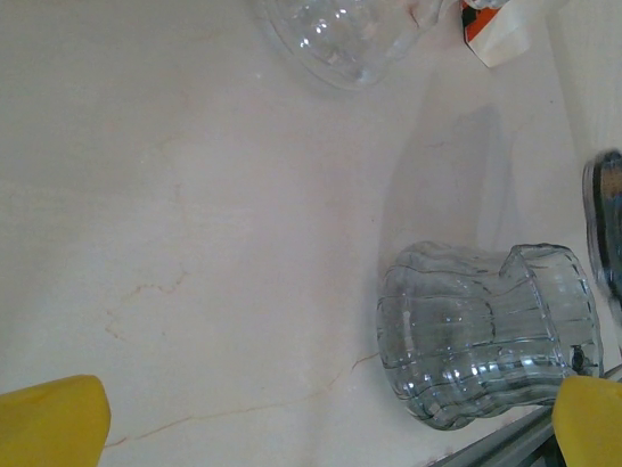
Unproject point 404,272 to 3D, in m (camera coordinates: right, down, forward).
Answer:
(0.052, 0.022, 0.248)

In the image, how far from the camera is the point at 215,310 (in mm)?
184

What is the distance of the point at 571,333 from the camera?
0.601 ft

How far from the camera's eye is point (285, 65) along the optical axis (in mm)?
246

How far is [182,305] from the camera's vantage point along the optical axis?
174mm

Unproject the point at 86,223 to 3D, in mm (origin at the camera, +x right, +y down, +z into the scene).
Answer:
(-77, -3, 155)

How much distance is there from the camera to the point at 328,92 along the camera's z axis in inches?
10.60

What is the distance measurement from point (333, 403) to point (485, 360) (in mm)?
75

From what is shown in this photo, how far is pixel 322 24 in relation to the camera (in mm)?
279

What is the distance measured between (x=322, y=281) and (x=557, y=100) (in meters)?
0.639

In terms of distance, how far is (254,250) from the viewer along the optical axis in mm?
205

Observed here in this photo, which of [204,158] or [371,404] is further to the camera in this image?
[371,404]

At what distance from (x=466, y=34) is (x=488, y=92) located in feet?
0.210

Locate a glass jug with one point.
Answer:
(483, 328)

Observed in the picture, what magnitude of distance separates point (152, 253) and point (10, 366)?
57 mm

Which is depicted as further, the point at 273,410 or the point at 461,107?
the point at 461,107

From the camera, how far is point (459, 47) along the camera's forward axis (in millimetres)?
437

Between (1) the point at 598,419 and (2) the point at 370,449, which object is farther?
(2) the point at 370,449
